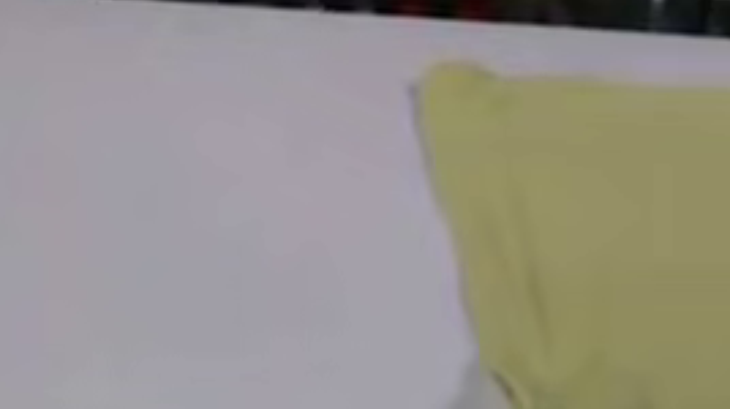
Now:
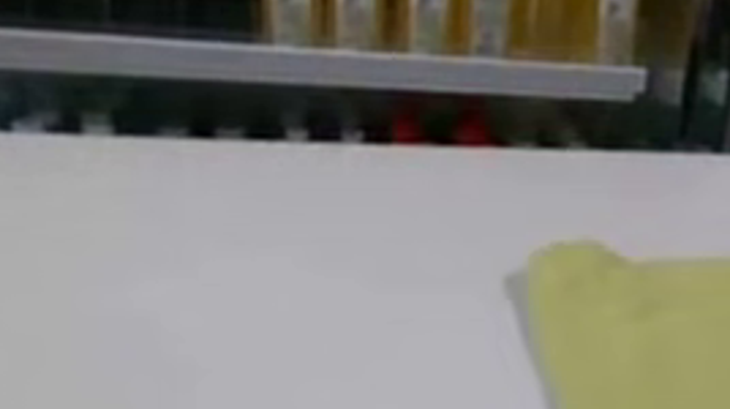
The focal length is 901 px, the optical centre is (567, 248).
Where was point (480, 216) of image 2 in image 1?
[431, 70]
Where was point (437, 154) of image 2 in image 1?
[407, 23]
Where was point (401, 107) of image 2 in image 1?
out of view
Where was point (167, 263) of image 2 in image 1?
[194, 91]
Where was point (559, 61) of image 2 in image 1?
out of view
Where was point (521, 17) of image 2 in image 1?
out of view
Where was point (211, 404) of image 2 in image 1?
[221, 177]
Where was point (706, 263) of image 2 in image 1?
[596, 110]
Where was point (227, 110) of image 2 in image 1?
out of view
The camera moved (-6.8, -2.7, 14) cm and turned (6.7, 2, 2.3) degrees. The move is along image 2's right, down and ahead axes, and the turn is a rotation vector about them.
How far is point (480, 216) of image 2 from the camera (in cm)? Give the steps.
Match in image 1: (431, 70)
Lens distortion: small
Corrected for the turn = (431, 70) rotated by (-6.7, -2, -2.3) degrees = (396, 183)
Disparity in x = 396 − 480 = -84 px
Pixels from centre = 396 − 567 = -171 px
Depth = (focal length × move right − pixels from centre × move ahead) ÷ disparity = (901 × (-6.8) − (-171) × 14) ÷ (-84) = (-6126.8 − (-2394)) ÷ (-84) = -3732.8 ÷ (-84) = 44.4 cm
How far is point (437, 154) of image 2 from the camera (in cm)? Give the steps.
Match in image 1: (407, 23)
Lens distortion: small
Corrected for the turn = (407, 23) rotated by (-6.7, -2, -2.3) degrees = (371, 138)
Disparity in x = 371 − 437 = -66 px
Pixels from centre = 371 − 567 = -196 px
Depth = (focal length × move right − pixels from centre × move ahead) ÷ disparity = (901 × (-6.8) − (-196) × 14) ÷ (-66) = (-6126.8 − (-2744)) ÷ (-66) = -3382.8 ÷ (-66) = 51.3 cm
